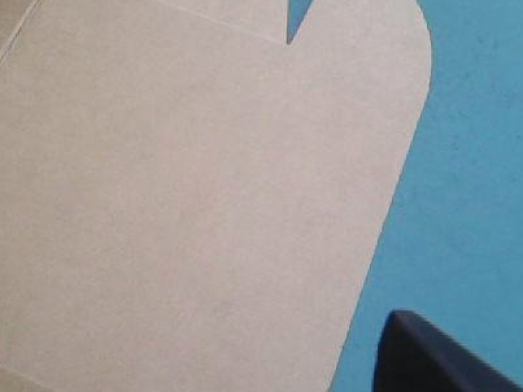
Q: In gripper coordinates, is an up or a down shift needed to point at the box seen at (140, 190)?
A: Down.
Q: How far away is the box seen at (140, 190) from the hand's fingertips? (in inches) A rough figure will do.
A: 11 inches.
